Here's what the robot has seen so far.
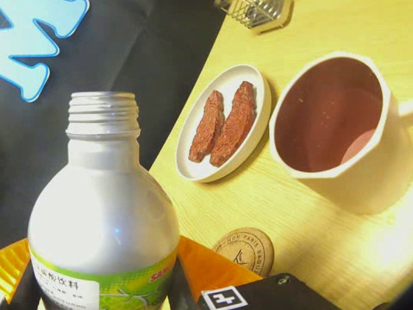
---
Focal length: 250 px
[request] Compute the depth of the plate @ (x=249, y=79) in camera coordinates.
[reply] approximately 389mm
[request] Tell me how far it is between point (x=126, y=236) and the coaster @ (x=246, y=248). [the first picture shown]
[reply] approximately 169mm
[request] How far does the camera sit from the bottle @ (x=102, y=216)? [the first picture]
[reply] approximately 80mm
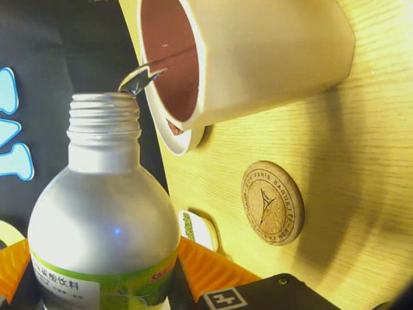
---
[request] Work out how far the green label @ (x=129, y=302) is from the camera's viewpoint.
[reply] approximately 86mm
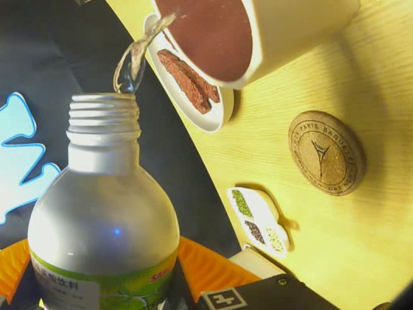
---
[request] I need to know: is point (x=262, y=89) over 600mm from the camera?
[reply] nope
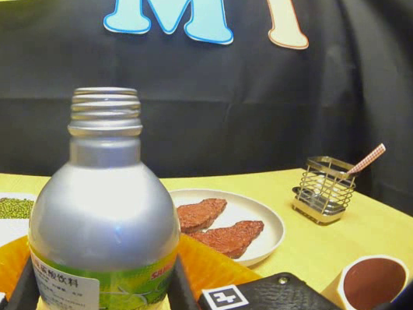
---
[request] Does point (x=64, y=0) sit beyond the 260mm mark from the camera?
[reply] yep
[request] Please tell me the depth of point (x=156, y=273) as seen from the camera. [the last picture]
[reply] approximately 92mm
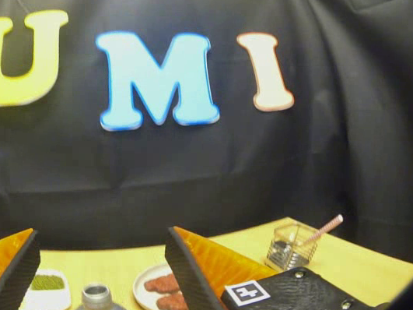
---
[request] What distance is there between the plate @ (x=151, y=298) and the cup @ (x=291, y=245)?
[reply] approximately 294mm
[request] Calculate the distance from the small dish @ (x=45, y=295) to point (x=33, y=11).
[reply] approximately 785mm
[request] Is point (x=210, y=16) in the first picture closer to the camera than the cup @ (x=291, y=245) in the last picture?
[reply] nope
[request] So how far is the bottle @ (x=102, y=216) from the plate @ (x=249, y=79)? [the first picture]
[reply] approximately 362mm
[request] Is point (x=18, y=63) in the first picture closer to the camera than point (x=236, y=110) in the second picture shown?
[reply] nope
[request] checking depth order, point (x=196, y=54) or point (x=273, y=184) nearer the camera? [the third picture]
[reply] point (x=196, y=54)
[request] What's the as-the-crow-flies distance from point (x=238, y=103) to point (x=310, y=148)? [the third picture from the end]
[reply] approximately 121mm
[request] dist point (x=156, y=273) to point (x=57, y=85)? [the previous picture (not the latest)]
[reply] approximately 487mm
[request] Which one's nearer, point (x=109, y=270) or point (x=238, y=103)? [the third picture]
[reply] point (x=109, y=270)
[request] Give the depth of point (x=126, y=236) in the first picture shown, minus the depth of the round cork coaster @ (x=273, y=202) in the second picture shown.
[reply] -130mm
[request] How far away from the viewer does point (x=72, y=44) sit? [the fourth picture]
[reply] approximately 421mm
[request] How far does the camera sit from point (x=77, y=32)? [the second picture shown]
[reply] approximately 514mm
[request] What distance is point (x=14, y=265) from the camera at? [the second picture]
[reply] approximately 80mm
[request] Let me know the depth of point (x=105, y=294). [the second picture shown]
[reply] approximately 80mm
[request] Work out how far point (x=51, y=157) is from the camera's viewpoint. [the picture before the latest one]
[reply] approximately 462mm
